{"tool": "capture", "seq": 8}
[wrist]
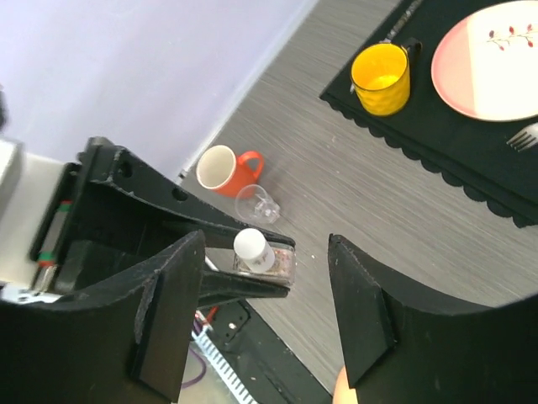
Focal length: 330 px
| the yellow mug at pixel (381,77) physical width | 9 cm. |
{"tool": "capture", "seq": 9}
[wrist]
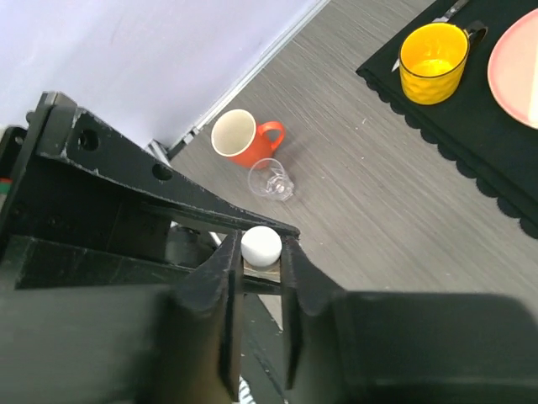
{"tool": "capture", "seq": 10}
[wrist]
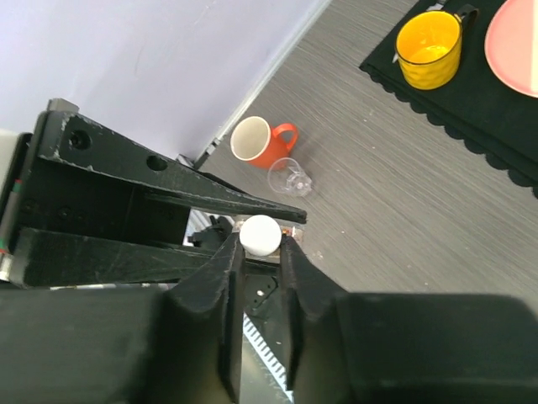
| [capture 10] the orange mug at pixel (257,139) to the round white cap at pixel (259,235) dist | 50 cm. |
